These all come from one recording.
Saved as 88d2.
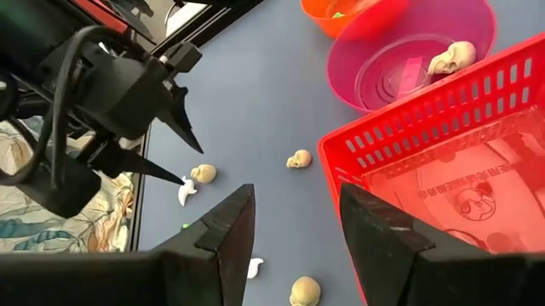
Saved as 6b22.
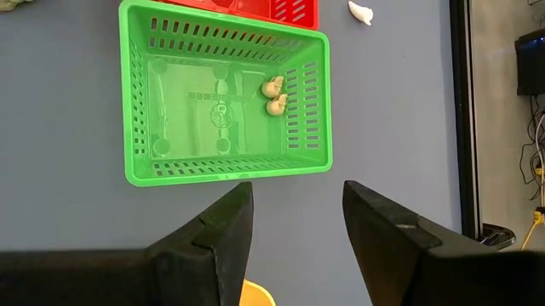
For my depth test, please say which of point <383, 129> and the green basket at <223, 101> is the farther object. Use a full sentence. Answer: Comparing the green basket at <223, 101> and point <383, 129>, the more distant object is point <383, 129>.
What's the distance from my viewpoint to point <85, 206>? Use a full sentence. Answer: Along the camera's viewing axis, point <85, 206> is 19.8 cm out.
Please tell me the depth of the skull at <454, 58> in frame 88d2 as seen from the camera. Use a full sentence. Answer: The distance from the camera to the skull at <454, 58> in frame 88d2 is 21.1 cm.
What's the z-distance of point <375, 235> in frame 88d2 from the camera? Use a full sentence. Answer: The estimated depth of point <375, 235> in frame 88d2 from the camera is 7.7 cm.
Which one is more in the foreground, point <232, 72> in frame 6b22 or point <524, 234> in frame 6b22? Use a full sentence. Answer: Comparing how far point <232, 72> in frame 6b22 and point <524, 234> in frame 6b22 are from the camera, the nearer is point <232, 72> in frame 6b22.
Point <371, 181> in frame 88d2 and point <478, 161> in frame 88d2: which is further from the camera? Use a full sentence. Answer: Out of point <371, 181> in frame 88d2 and point <478, 161> in frame 88d2, the one further from the camera is point <371, 181> in frame 88d2.
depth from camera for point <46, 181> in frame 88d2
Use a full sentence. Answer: Point <46, 181> in frame 88d2 appears at a camera distance of 20.5 cm.
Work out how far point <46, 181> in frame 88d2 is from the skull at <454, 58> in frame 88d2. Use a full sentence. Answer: The distance from point <46, 181> in frame 88d2 to the skull at <454, 58> in frame 88d2 is 32.3 cm.
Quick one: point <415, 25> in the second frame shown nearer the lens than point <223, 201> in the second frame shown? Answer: no
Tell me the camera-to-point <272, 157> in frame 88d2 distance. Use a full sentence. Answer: Point <272, 157> in frame 88d2 has a depth from the camera of 29.6 cm.
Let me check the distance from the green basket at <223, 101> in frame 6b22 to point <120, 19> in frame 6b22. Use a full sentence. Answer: The 3D distance between the green basket at <223, 101> in frame 6b22 and point <120, 19> in frame 6b22 comes to 10.1 cm.
